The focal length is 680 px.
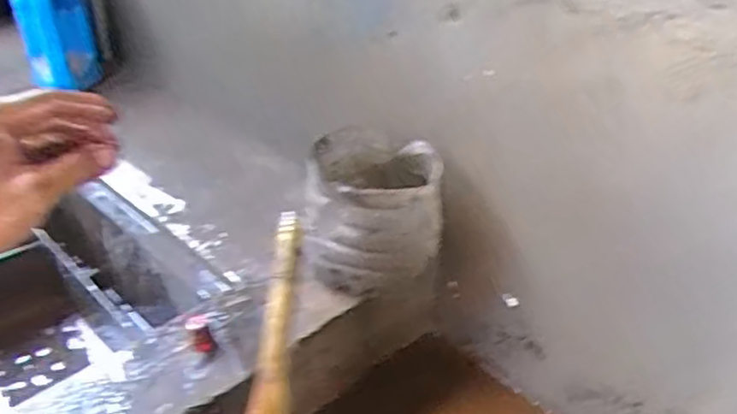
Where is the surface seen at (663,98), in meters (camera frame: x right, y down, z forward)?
(0.266, -0.097, 0.608)

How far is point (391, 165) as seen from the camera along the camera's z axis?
0.864 meters

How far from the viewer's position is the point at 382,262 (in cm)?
77.0

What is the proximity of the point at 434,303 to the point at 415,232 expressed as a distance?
0.707ft

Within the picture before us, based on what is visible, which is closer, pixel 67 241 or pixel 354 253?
pixel 354 253

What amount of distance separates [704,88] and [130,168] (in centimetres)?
84.8

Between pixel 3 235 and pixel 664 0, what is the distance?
57.0cm

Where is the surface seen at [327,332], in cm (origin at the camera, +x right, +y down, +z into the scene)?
(-4.8, 14.9, 80.6)

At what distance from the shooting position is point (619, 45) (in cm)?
61.3

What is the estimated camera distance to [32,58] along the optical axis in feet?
4.197

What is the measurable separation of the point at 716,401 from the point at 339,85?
662 mm

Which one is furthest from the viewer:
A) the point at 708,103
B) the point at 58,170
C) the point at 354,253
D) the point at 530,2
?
the point at 354,253

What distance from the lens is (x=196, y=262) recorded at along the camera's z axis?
0.916 metres

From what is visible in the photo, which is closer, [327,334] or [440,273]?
[327,334]

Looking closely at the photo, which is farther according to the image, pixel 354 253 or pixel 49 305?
pixel 49 305

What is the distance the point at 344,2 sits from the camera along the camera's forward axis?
2.932ft

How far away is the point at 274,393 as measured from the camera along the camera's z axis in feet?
1.609

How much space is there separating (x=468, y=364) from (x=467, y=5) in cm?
48.7

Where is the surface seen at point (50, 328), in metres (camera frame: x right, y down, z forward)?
(-0.486, 0.186, 1.031)

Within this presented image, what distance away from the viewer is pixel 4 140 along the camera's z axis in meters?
0.432

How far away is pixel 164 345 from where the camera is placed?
2.464ft

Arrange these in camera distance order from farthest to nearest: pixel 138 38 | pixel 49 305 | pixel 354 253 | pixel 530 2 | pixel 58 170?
pixel 138 38 > pixel 49 305 > pixel 354 253 > pixel 530 2 > pixel 58 170

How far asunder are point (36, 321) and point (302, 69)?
0.578 metres
